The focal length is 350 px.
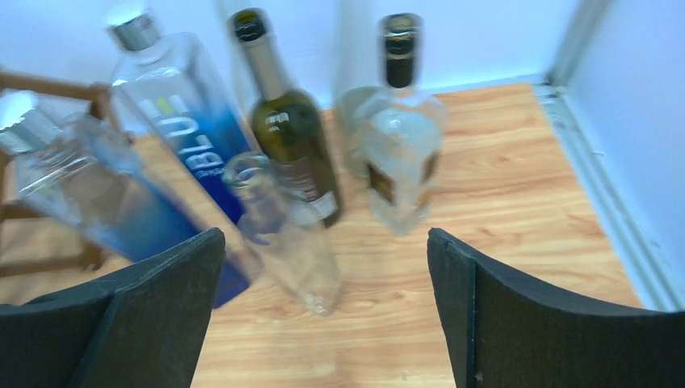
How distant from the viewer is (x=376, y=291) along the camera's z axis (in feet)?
1.395

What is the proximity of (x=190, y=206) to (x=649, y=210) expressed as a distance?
639 millimetres

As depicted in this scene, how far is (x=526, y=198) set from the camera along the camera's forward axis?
0.461m

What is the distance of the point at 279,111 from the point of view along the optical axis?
31.8cm

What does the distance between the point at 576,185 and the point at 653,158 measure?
87 mm

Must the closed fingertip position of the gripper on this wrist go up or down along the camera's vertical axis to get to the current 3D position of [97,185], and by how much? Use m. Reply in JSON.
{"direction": "up", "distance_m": 0.024}

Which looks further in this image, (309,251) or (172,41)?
(309,251)

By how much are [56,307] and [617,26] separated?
2.062ft

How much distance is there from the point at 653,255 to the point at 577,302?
0.501 m

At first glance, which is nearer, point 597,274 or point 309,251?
point 309,251

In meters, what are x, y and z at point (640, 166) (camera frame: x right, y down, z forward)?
(0.395, -0.033, 0.451)

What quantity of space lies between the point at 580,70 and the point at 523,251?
0.333 metres

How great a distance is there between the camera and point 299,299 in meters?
0.430

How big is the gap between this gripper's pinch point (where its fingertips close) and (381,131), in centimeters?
18.7

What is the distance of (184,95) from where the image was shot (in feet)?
0.930

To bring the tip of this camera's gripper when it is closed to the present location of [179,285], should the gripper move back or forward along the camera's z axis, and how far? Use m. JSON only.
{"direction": "back", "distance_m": 0.042}

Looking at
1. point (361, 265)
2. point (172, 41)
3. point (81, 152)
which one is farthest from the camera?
point (361, 265)

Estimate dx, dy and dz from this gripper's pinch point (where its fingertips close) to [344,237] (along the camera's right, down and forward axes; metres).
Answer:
(0.013, 0.042, 0.321)

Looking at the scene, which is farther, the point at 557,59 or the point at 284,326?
the point at 557,59

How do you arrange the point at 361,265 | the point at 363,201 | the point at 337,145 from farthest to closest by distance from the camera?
the point at 337,145, the point at 363,201, the point at 361,265

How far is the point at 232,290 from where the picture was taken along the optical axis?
0.431 m

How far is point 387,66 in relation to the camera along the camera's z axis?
0.269 m

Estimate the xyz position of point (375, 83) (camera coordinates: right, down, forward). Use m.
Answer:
(0.038, -0.114, 0.366)

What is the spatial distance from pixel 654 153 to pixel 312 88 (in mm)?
492

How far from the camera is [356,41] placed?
345 millimetres

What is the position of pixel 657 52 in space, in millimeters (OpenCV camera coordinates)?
(373, -164, 405)

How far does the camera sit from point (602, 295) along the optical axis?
385 mm
